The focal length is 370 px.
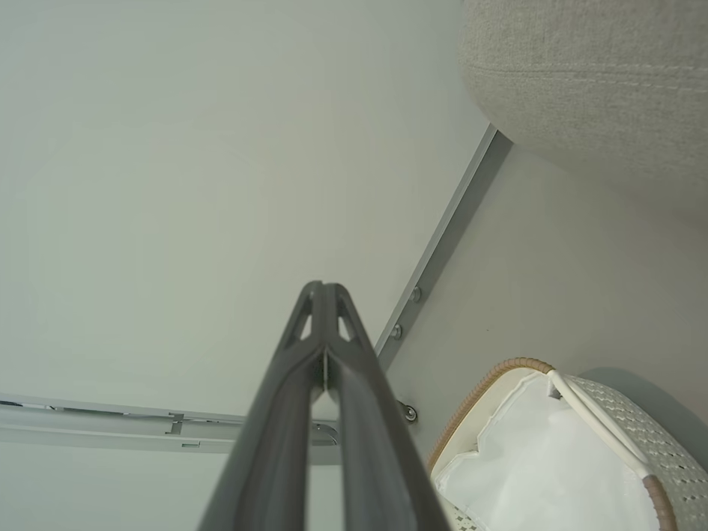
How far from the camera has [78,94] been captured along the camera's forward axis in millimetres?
470

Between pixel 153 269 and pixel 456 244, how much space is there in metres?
0.606

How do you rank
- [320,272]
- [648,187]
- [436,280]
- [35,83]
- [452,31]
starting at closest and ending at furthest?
[648,187] < [35,83] < [452,31] < [320,272] < [436,280]

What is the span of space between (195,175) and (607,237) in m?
0.604

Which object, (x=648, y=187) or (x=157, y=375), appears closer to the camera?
(x=648, y=187)

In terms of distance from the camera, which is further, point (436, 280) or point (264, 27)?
point (436, 280)

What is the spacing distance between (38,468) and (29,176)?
0.518 meters

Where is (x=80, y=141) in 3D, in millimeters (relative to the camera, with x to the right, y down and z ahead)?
(-408, -187, 498)

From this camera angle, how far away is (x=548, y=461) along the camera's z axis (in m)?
0.466

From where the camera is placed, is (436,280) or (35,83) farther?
(436,280)

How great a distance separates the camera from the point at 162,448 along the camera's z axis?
0.701 metres

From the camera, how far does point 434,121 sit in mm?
632

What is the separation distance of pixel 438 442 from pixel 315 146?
1.570ft

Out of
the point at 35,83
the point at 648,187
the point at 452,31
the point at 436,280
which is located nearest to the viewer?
the point at 648,187

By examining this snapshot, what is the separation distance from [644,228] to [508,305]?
0.222 m

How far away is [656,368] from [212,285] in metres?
0.659

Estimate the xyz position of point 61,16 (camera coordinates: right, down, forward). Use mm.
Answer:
(-382, -328, 423)

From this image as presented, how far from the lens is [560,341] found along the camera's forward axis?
1.798 feet

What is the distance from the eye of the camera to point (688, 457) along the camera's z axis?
357mm

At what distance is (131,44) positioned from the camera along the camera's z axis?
462 millimetres

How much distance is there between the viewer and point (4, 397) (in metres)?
0.670

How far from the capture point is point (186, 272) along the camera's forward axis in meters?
0.650

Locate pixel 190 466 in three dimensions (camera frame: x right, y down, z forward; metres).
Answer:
(-0.323, 0.401, 0.694)
